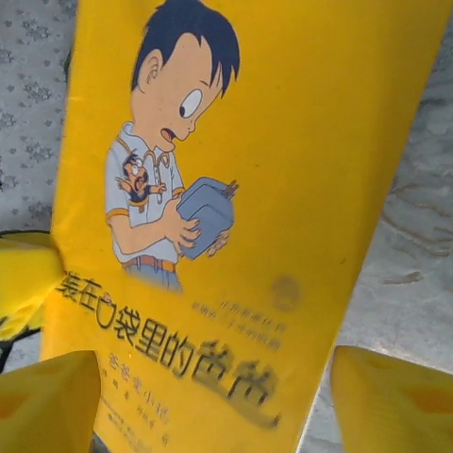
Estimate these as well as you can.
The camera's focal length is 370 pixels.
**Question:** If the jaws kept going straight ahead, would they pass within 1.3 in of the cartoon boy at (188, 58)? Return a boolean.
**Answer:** False

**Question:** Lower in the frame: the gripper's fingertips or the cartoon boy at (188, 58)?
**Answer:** The gripper's fingertips

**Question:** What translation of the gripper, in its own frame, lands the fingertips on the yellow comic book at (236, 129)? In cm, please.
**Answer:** right 0.7, then up 5.0, then forward 4.8

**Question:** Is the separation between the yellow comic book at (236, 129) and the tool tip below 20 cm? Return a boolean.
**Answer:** True

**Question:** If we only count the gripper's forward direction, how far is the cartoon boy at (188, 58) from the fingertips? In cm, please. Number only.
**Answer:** 6.8

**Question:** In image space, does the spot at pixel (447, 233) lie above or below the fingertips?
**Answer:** Above

